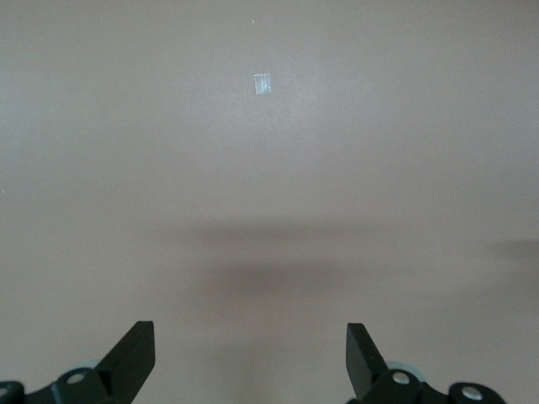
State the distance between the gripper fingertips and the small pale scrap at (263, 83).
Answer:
0.439 metres
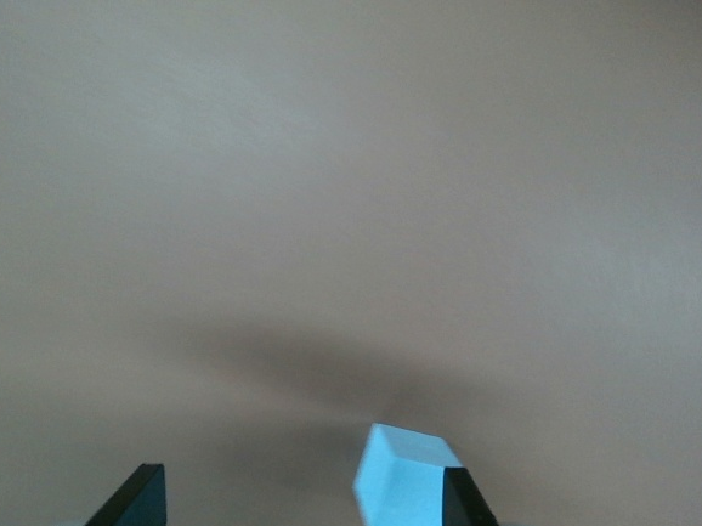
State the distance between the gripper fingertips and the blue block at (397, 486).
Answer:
0.188 metres
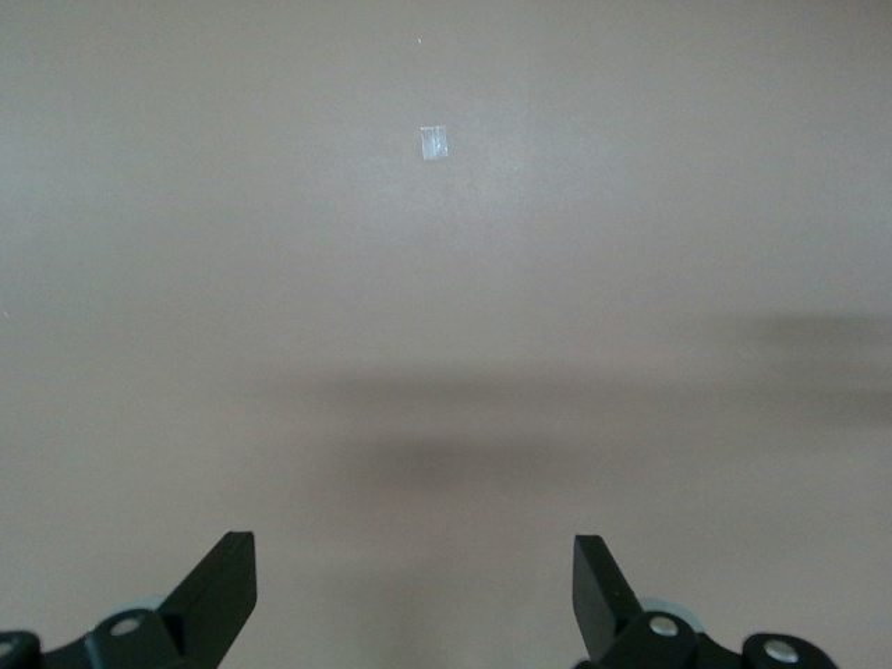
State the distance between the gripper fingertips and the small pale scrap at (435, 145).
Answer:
0.441 metres
